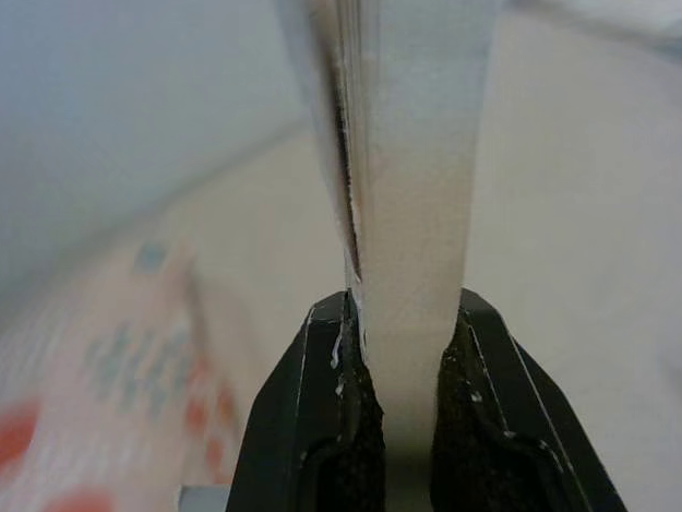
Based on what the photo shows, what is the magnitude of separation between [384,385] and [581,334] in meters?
0.385

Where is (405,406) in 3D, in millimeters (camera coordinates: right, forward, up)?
(10, 69, -23)

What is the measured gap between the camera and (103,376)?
15.39 inches

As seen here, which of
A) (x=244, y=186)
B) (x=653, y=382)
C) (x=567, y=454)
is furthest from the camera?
(x=244, y=186)

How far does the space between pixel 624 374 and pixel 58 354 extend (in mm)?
493

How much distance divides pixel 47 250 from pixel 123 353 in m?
0.542

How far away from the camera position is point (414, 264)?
61mm

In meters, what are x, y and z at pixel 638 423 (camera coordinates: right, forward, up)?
(0.226, 0.333, -0.127)

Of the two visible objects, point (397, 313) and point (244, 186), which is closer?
point (397, 313)

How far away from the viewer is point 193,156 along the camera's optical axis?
814 millimetres

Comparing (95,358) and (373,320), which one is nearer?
(373,320)

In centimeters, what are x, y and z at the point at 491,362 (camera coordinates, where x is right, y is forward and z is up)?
(2.2, 6.5, -1.6)

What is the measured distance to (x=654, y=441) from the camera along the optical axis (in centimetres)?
32.2

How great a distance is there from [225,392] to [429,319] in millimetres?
457

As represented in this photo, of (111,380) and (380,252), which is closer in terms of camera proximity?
(380,252)

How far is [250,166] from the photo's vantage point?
805 millimetres

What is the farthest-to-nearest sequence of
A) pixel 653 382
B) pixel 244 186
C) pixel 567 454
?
pixel 244 186 → pixel 653 382 → pixel 567 454

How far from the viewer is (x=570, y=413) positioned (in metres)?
0.061

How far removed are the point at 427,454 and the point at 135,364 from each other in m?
0.397

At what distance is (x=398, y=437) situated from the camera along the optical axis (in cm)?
7.1

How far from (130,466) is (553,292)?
0.392 metres

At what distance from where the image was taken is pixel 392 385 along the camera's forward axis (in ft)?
0.222

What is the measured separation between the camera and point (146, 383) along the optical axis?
1.301 feet
